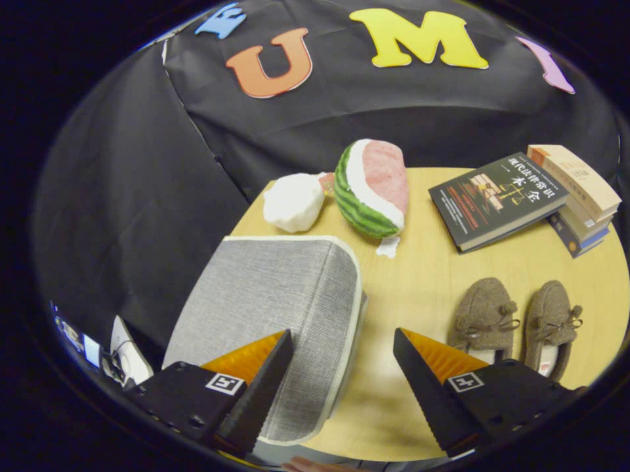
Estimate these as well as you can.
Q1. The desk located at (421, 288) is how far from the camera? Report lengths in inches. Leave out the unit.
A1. 11.9

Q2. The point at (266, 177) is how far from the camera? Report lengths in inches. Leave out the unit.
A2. 34.6

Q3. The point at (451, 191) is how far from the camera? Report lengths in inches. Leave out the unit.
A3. 13.9

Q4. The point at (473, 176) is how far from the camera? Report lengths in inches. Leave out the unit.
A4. 13.0

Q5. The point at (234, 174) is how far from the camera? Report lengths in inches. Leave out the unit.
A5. 36.2

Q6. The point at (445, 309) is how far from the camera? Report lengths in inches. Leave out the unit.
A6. 10.2

